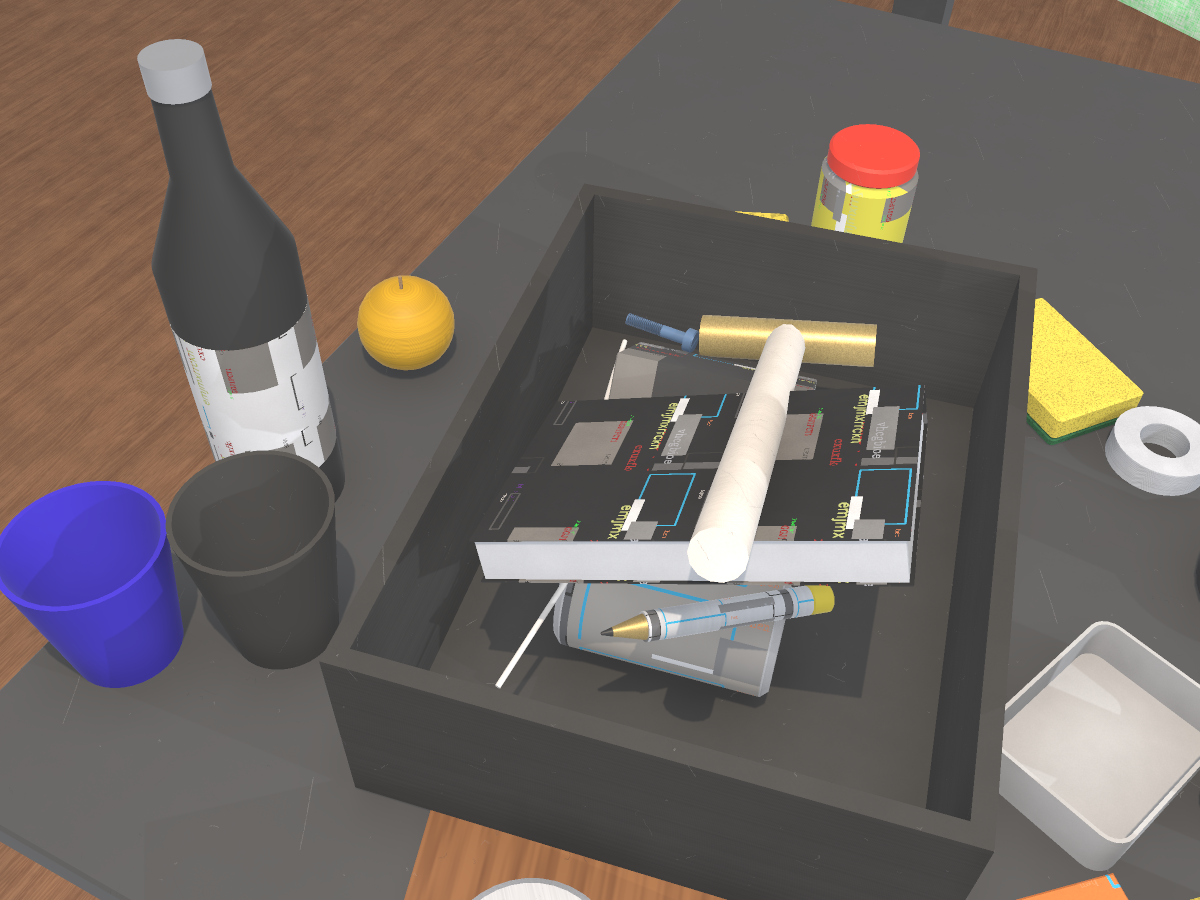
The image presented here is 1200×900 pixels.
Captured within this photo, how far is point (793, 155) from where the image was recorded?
1040 mm

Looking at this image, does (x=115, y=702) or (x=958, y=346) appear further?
(x=958, y=346)

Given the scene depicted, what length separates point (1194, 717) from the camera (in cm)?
64.2

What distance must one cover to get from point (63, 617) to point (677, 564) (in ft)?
1.02

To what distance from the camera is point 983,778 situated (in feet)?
1.62

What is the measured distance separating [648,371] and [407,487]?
0.18 metres

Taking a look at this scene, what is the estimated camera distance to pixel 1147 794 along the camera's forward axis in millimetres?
618

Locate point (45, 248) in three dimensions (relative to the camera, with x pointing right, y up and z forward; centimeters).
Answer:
(-102.4, 37.2, 215.1)

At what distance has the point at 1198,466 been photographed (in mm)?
760

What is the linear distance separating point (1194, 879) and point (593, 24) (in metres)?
2.53

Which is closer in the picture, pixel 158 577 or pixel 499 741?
pixel 499 741

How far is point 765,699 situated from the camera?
2.140ft

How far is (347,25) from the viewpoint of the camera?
2757mm

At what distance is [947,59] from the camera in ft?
3.82

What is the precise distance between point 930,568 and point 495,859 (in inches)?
12.46

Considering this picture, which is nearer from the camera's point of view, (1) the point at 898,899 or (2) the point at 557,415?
(1) the point at 898,899

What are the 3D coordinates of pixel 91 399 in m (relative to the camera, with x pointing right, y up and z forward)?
(-0.821, 0.082, 1.881)
